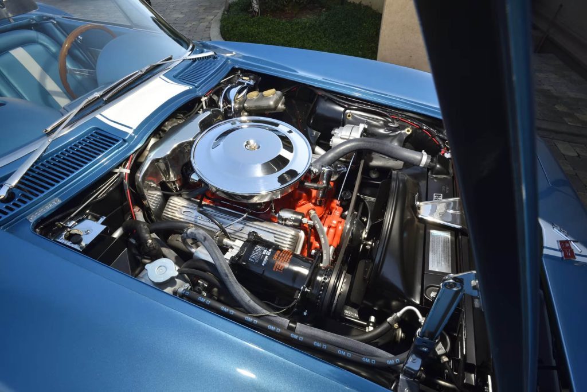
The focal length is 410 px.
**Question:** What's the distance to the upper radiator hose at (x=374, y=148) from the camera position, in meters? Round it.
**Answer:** approx. 1.44 m

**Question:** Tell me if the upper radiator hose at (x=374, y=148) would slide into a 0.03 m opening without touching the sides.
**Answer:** no

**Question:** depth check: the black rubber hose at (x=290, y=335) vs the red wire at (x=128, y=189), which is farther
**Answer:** the red wire

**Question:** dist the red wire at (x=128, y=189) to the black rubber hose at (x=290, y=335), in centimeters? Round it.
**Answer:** approx. 75 cm

